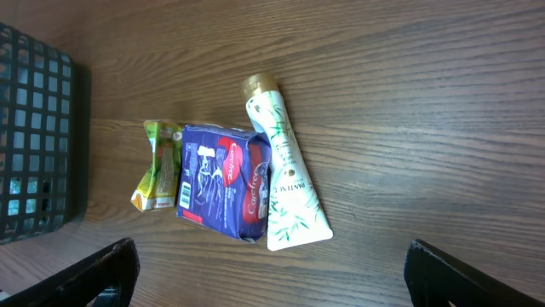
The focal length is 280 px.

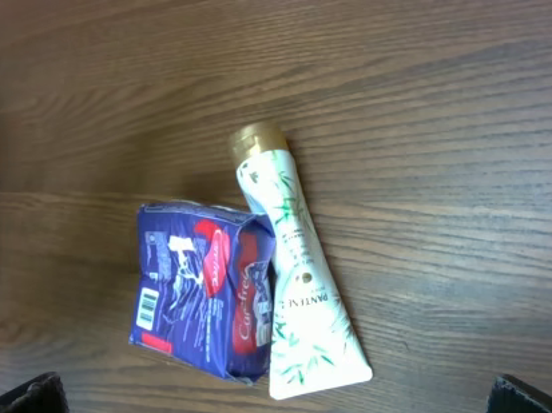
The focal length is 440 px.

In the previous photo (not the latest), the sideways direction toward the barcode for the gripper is left.
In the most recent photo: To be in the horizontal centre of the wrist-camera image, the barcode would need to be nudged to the right.
